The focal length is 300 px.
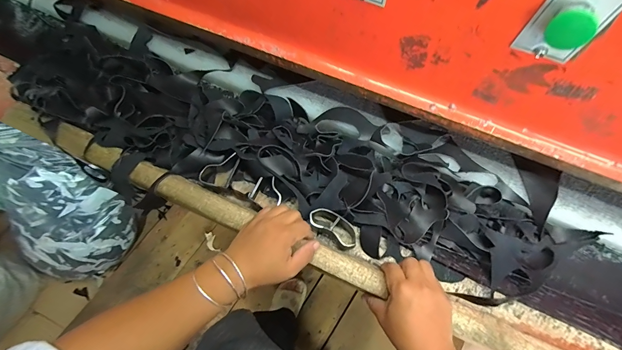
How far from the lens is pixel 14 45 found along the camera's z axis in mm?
625

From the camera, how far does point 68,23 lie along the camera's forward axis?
0.603 metres

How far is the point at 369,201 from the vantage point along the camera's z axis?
0.472m

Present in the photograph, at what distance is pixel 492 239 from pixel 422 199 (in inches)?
4.51

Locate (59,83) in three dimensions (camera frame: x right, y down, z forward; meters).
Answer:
(-0.432, -0.157, 0.523)

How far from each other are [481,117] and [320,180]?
0.857 feet

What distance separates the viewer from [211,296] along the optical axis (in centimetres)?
35.4

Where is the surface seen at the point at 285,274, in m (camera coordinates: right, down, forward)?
(-0.032, 0.125, 0.379)

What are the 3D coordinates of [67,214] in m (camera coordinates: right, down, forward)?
(-0.839, 0.136, 1.056)

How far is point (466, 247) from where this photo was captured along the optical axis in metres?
0.472

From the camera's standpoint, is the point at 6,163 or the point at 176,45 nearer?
the point at 176,45

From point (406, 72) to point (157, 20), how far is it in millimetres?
455

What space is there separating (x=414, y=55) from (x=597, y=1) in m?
0.183

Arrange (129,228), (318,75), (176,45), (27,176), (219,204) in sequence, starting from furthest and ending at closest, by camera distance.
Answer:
(129,228)
(27,176)
(176,45)
(318,75)
(219,204)

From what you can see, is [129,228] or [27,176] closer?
[27,176]

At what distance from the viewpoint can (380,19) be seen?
37.8 centimetres

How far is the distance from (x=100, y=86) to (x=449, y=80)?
0.560 metres

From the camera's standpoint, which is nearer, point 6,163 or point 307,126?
point 307,126

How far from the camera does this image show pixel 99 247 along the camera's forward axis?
3.868ft

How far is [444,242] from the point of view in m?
0.451

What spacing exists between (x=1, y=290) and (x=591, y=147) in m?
1.785

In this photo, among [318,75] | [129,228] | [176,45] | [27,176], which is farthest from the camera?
[129,228]

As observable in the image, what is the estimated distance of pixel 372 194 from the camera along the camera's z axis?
46.5cm
